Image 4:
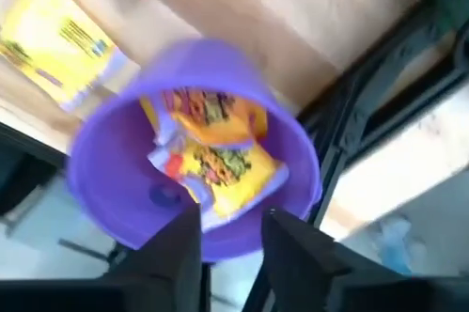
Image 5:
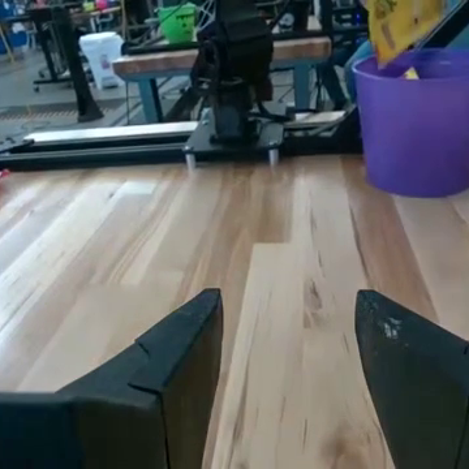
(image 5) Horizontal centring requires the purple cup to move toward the left.
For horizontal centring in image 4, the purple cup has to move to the right.
